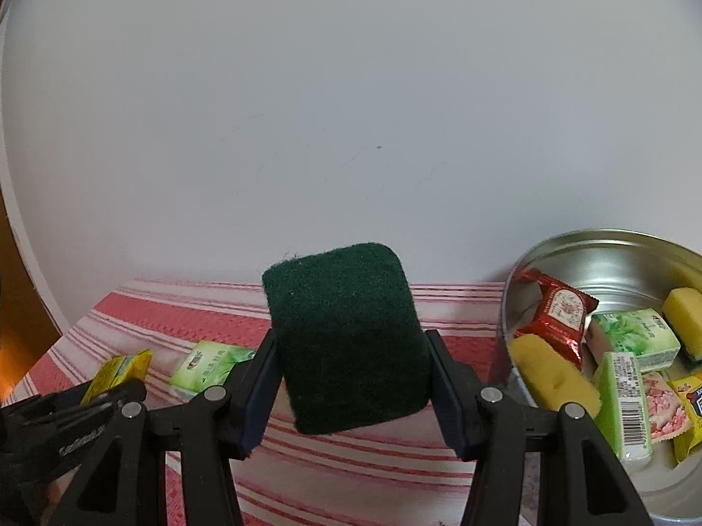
**Width across the green scouring sponge near [354, 361], please. I need it in inches. A rough figure will do.**
2 inches or so.

**Depth of the green scouring sponge near [354, 361] from the viewer? I need it in inches. A rough figure will do.**
I'd say 4 inches.

**Any idea how far the green packet near [208, 365] is from the green scouring sponge near [354, 361]? I need it in inches. A rough figure will do.**
Close to 6 inches.

